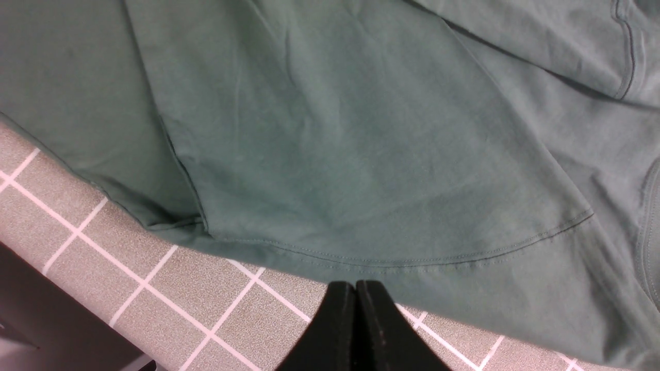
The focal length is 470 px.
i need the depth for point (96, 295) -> Close to 27.1 centimeters.
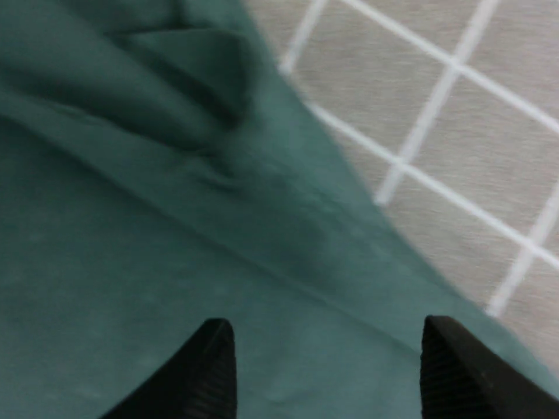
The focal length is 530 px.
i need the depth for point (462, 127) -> Close to 17.5 centimeters.
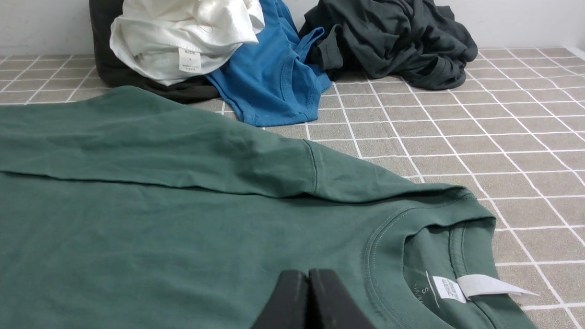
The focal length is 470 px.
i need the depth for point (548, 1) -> Close to 72.0 centimeters.
